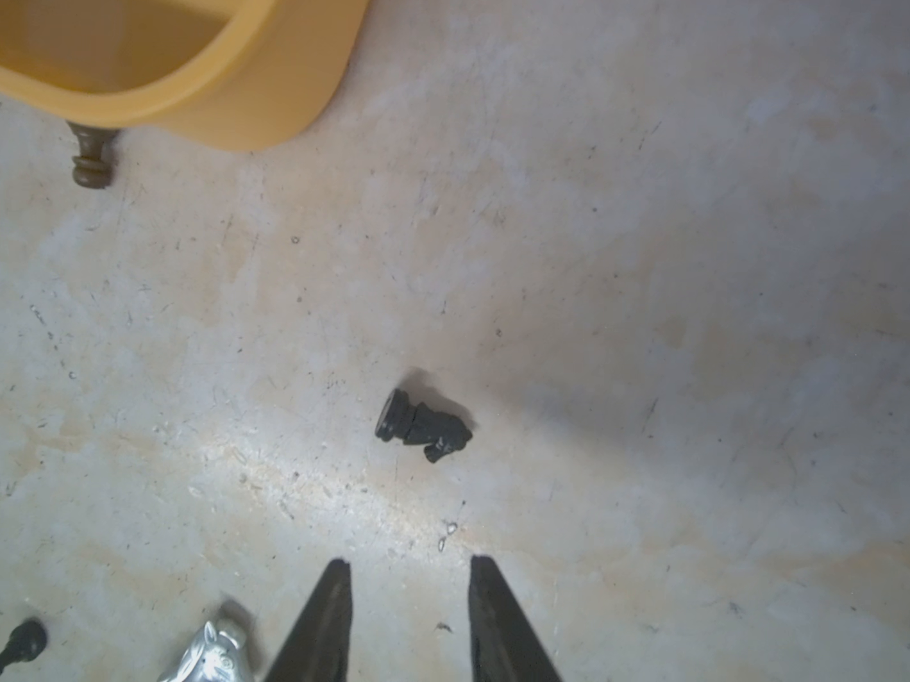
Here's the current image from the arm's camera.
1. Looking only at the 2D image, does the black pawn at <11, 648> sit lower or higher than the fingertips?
Lower.
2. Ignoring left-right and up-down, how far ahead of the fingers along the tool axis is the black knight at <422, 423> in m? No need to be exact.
0.05 m.
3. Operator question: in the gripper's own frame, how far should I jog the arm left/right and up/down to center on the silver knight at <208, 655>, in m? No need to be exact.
0.08 m to the left, then 0.10 m down.
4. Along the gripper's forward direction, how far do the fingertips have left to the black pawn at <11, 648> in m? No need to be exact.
0.04 m.
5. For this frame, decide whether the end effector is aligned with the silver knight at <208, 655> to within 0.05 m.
No.
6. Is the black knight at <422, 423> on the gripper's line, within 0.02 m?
Yes.
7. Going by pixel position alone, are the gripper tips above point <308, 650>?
Yes.
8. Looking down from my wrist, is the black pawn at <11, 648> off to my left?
Yes.
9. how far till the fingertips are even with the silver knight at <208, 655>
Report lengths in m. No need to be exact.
0.03 m.
